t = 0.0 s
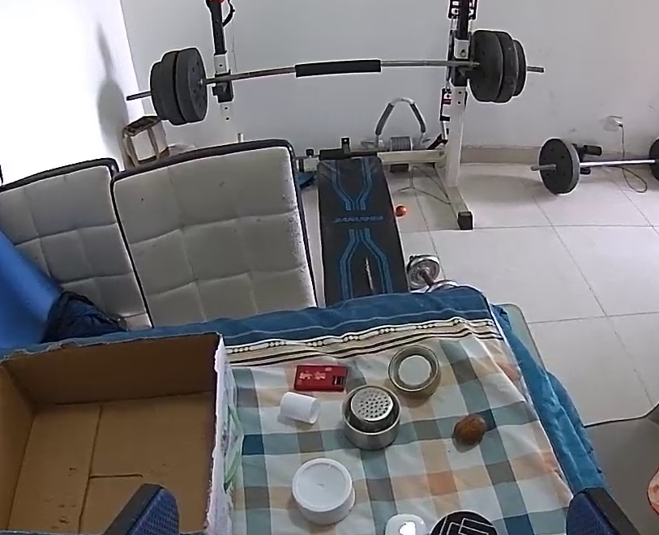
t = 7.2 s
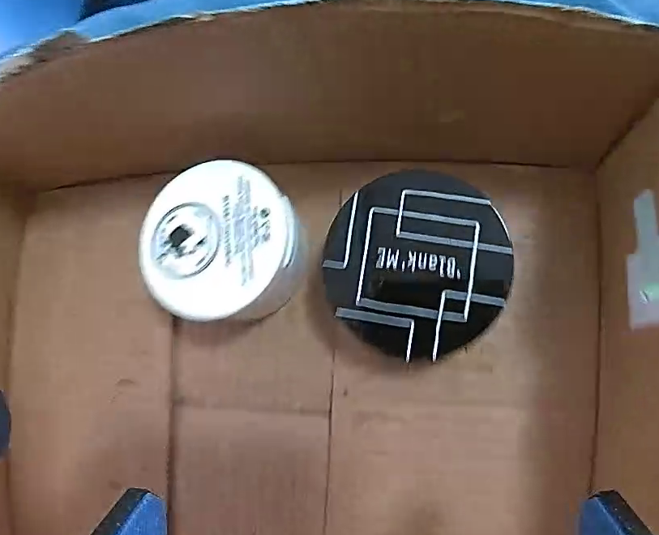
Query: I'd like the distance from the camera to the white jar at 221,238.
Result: 20.0 cm, roughly.
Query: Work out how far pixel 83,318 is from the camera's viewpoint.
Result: It's 24.8 cm away.
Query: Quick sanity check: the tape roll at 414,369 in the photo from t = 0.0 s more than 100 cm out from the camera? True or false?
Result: false
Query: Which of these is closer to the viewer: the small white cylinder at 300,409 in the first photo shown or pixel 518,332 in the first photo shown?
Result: The small white cylinder at 300,409 in the first photo shown, by the look of it.
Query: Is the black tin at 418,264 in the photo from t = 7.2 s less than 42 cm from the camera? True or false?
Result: true
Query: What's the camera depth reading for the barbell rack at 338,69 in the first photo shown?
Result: I'd estimate 188.9 cm.
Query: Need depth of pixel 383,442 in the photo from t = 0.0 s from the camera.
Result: Close to 55.9 cm.
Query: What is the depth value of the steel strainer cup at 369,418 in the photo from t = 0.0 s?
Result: I'd say 54.8 cm.
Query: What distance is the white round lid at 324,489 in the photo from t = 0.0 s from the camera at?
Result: 50.0 cm from the camera.
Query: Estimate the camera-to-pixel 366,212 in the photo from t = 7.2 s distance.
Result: Looks like 19.5 cm.
